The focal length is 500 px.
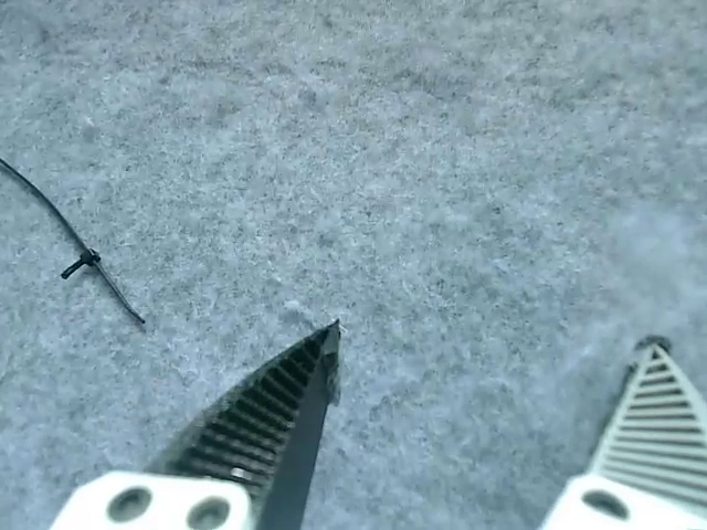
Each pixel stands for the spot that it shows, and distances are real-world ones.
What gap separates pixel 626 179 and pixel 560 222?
0.025 m

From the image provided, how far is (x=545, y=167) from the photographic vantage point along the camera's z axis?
164 millimetres

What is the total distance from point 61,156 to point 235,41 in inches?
3.27

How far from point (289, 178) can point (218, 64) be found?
0.061 m

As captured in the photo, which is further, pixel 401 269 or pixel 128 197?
pixel 128 197

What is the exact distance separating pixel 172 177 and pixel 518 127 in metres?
0.126

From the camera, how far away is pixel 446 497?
5.54 inches

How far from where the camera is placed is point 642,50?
0.170m

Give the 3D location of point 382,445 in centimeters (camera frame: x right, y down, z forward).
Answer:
(0.9, 5.4, 14.7)

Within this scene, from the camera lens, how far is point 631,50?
6.74 inches

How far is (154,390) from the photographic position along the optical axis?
0.164m

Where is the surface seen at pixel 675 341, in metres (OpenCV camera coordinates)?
(0.092, 0.022, 0.142)

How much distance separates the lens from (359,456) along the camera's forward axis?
5.81 inches

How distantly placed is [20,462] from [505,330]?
163 millimetres

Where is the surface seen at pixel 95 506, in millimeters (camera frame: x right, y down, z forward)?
(-38, 35, 73)

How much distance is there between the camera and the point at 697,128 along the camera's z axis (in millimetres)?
159

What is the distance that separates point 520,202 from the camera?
16.2cm

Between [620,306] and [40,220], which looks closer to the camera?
[620,306]

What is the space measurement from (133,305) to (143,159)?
57 millimetres

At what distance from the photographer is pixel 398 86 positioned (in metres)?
0.182
